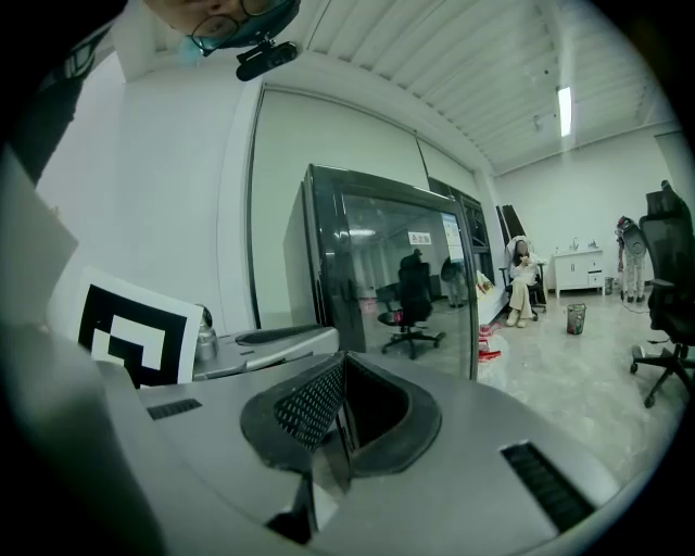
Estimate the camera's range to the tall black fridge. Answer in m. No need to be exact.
About 0.23 m from the camera.

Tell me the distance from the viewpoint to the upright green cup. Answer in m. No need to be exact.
I'd need a view that shows the upright green cup, and this one doesn't.

